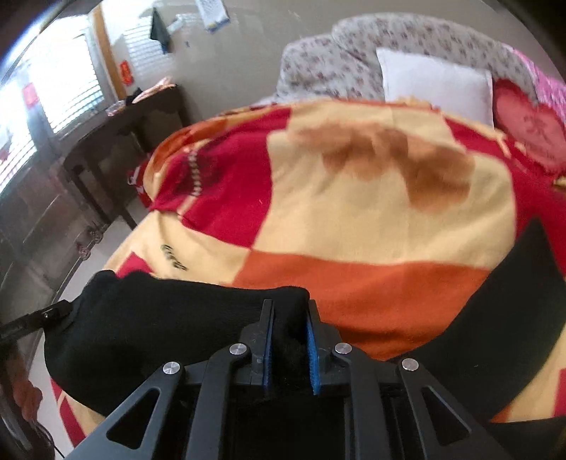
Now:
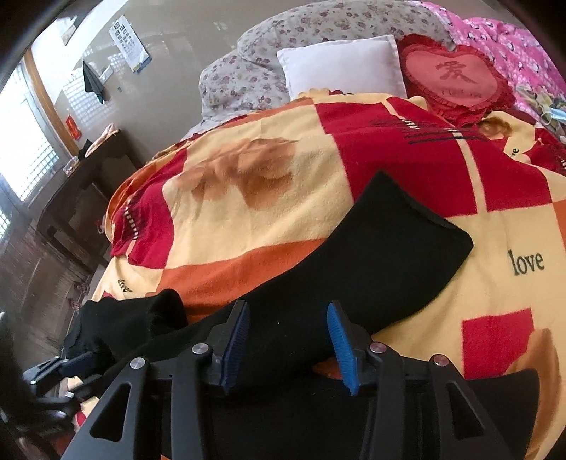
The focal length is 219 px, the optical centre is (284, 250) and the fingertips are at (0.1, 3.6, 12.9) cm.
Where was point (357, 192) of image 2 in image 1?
[518, 231]
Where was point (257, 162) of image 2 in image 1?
[434, 156]
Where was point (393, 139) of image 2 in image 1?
[543, 189]
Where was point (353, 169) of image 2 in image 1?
[520, 207]
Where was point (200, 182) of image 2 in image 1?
[345, 147]
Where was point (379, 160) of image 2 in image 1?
[536, 206]
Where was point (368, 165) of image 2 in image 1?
[529, 208]
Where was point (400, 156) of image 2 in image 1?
[548, 209]
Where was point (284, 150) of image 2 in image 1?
[463, 157]
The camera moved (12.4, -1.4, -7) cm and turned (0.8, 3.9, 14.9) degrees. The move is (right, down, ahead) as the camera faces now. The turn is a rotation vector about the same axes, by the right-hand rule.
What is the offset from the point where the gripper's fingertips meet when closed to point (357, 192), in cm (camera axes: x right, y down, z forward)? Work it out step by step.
In image 1: (518, 231)
Lens distortion: too large to triangulate
Depth: about 19.0 cm
Right of the camera: about 6.8 cm
Down from the camera: about -5.4 cm
From the fingertips = (right, down, depth) - fingertips = (6.8, -5.4, 19.0) - (0.1, 3.6, 12.9) = (6.7, -9.0, 6.1) cm
Between the fingers? no
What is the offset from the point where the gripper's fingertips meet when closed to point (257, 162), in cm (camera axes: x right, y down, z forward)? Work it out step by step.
In image 1: (434, 156)
Lens distortion: too large to triangulate
Depth: about 22.4 cm
Right of the camera: about -3.0 cm
Down from the camera: about -9.7 cm
From the fingertips = (right, down, depth) - fingertips = (-3.0, -9.7, 22.4) - (0.1, 3.6, 12.9) = (-3.1, -13.3, 9.5) cm
Between the fingers? no
